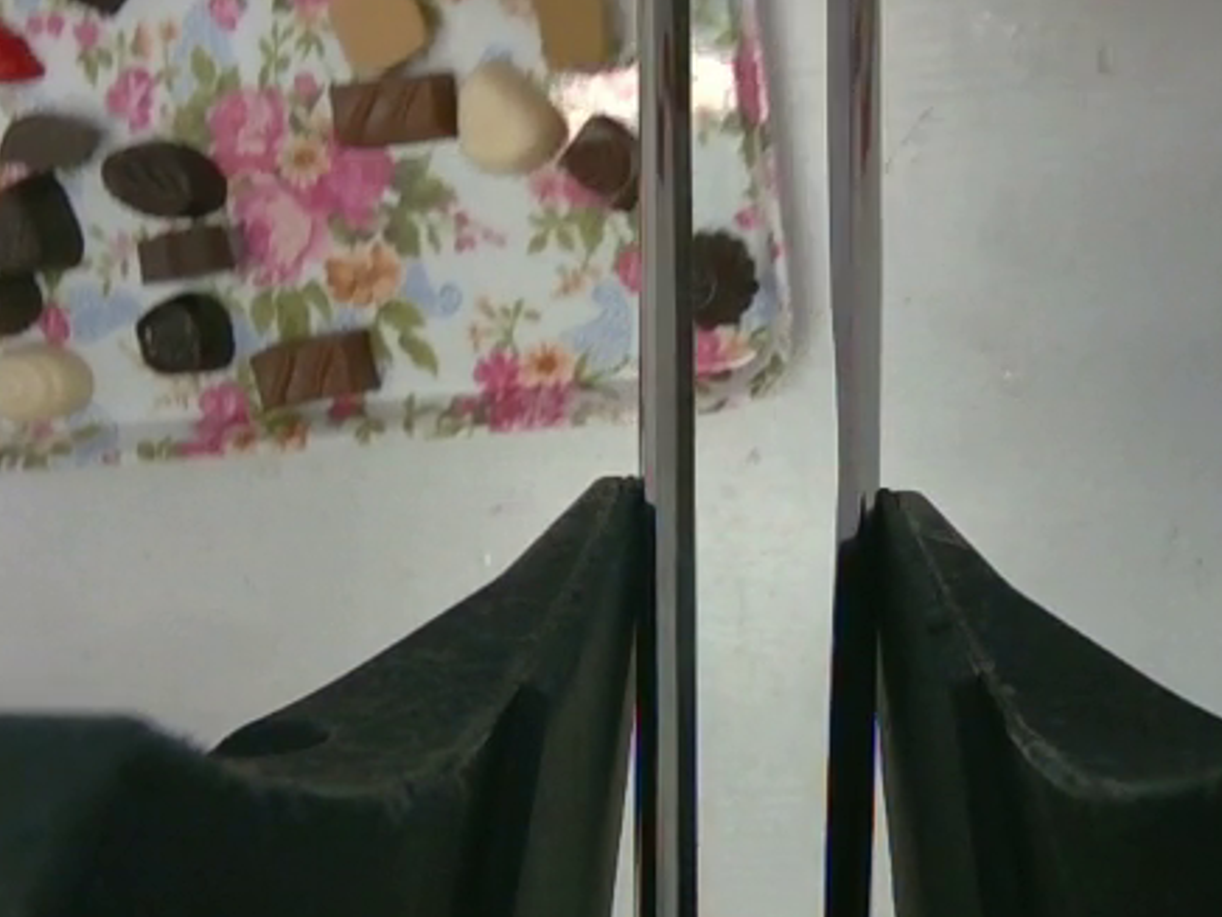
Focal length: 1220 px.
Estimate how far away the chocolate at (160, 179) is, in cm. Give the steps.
Real span ≈ 3.6 cm
Edges: (105, 179), (225, 179)
Span in the image = 225 − 105 = 120 px
Distance from the camera = focal length × real span ÷ span in the image = 1220 × 3.6 ÷ 120 = 36.6 cm
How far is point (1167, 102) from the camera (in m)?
0.333
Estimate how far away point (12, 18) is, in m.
0.387
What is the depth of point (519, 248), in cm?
37.0
